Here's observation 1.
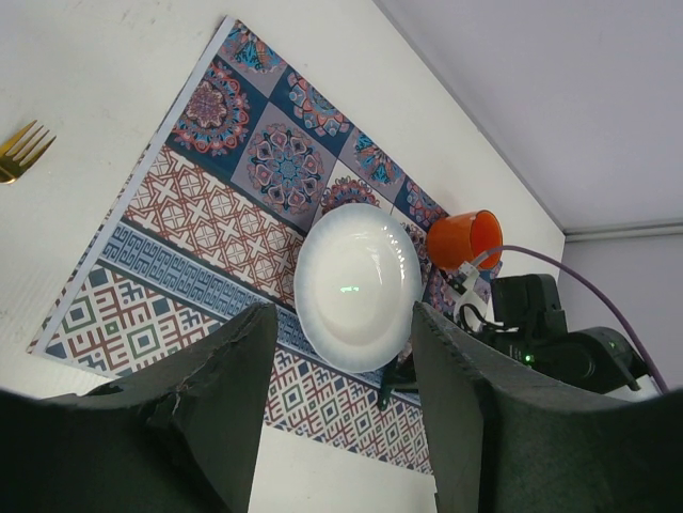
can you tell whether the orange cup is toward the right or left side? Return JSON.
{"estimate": "right"}

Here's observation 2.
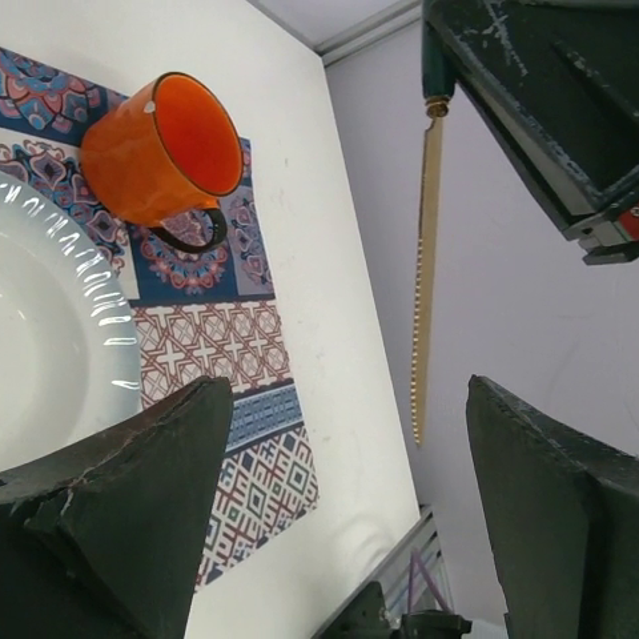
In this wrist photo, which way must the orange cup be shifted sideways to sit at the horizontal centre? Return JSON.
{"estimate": "right"}

